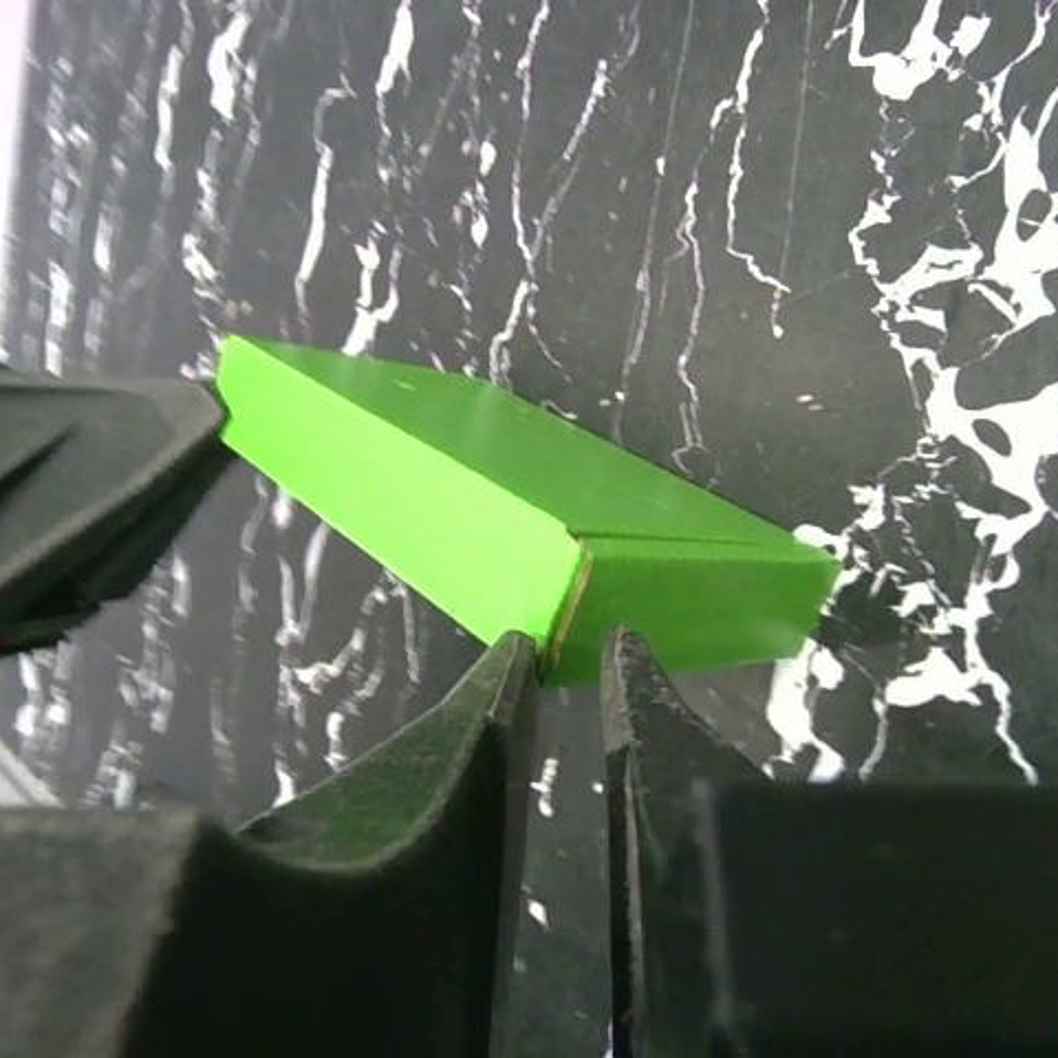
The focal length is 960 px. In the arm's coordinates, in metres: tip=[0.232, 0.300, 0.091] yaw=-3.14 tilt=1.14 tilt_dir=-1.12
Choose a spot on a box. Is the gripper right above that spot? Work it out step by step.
Box: pixel (534, 527)
Spot straight below the gripper: (730, 645)
Gap right in the image ≈ -0.004 m
Gap up in the image ≈ 0.019 m
Image right, in the arm's axes = (cos(yaw), sin(yaw)) = (cos(-3.14), sin(-3.14)) = (-1.000, -0.002)
Image up, in the arm's axes = (-sin(yaw), cos(yaw)) = (0.002, -1.000)
Move = gap right × image right + gap up × image up = -0.004 × (-1.000, -0.002) + 0.019 × (0.002, -1.000) = (0.004, -0.019) m
Goal = tip + move = (0.232, 0.300) + (0.004, -0.019) = (0.236, 0.281) m
Distance to move = √(0.004² + (-0.019)²) = 0.019 m
Lined up (within 0.02 m)? 0.019 < 0.02, so yes
